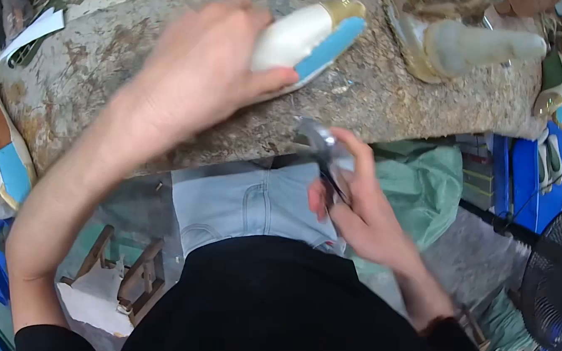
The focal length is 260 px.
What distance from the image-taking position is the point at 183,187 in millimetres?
513

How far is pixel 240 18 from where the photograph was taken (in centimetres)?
15.6

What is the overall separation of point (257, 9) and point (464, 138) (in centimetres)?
122.4

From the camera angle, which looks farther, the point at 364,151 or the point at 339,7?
the point at 364,151

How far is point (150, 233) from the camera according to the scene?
3.491 feet

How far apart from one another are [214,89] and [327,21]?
13.1 centimetres

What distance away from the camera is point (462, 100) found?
0.31 m

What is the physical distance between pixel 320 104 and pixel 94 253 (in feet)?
3.48

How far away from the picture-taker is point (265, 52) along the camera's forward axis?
0.695ft

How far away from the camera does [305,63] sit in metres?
0.23

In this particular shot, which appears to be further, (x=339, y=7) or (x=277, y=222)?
(x=277, y=222)

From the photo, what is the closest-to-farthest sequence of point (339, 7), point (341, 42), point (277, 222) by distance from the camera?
point (339, 7)
point (341, 42)
point (277, 222)

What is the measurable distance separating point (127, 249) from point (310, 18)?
124.7 centimetres

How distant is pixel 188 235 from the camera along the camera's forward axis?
0.49m

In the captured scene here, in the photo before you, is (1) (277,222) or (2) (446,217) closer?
(1) (277,222)

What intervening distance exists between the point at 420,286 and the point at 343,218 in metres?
0.16

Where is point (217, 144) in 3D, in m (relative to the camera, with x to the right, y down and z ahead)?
(-0.074, -0.035, 0.293)

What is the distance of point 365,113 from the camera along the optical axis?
0.30 m

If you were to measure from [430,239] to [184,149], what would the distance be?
973 mm

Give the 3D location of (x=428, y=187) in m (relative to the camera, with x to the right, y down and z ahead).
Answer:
(0.490, 0.045, 0.755)

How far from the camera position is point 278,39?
207 millimetres

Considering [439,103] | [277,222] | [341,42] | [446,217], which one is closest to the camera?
[341,42]

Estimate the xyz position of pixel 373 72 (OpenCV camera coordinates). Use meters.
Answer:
(0.115, -0.125, 0.286)
